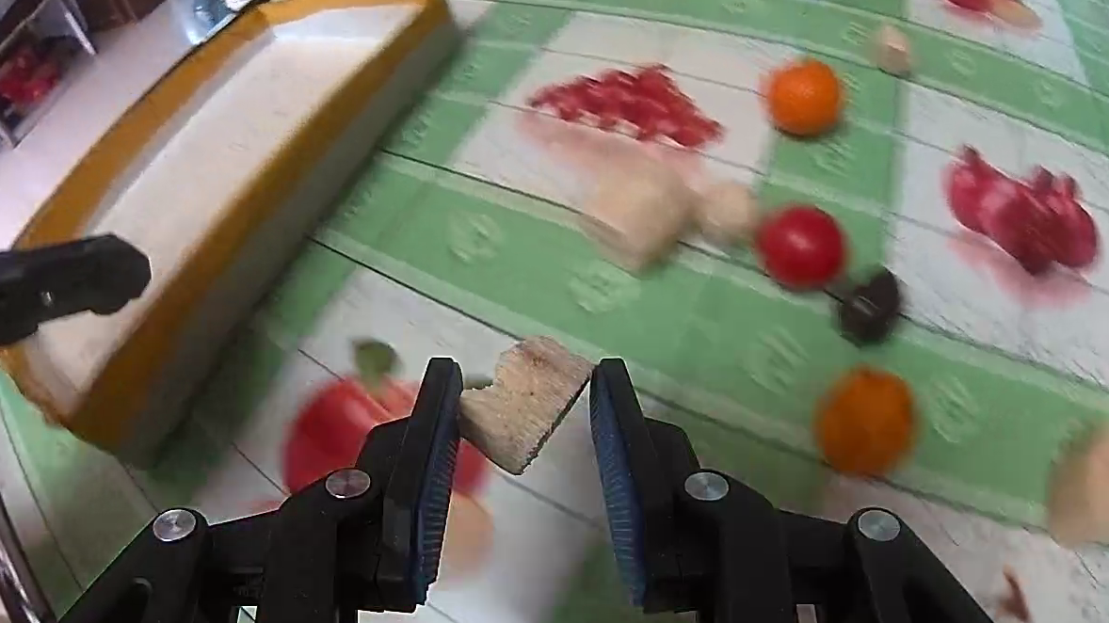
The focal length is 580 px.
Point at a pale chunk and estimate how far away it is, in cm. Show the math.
Position in the image: (528, 410)
Edges: (478, 449), (557, 341)
Span in pixels = sqrt((557 - 478)^2 + (449 - 341)^2) = 134 px
Physical span ≈ 2.7 cm
Depth = focal length * physical span / span in pixels = 580 * 2.7 / 134 = 11.7 cm
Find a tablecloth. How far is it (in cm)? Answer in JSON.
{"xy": [996, 124], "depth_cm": 21.1}
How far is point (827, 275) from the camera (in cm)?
17.5
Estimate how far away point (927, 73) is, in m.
0.241
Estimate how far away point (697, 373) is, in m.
0.180
